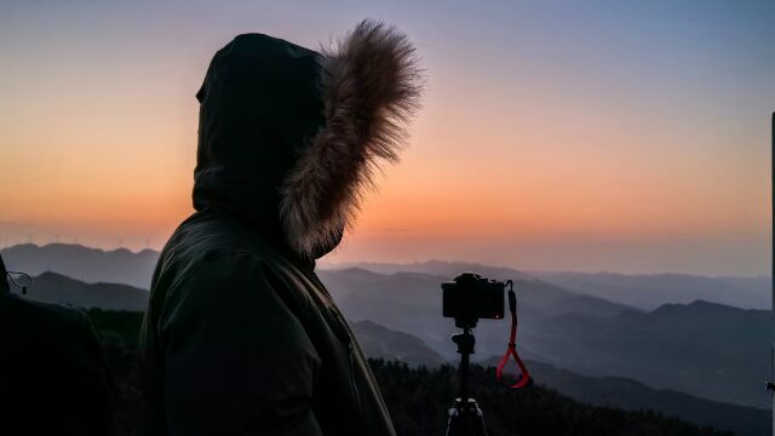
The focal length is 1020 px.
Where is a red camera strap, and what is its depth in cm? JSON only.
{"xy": [512, 349], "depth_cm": 206.1}
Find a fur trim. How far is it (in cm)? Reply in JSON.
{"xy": [351, 133], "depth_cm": 135.6}
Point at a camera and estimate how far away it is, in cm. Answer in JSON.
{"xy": [472, 299], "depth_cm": 209.4}
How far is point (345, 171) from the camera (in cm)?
135.3
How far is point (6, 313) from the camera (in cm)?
116.5
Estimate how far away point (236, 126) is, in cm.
129.9
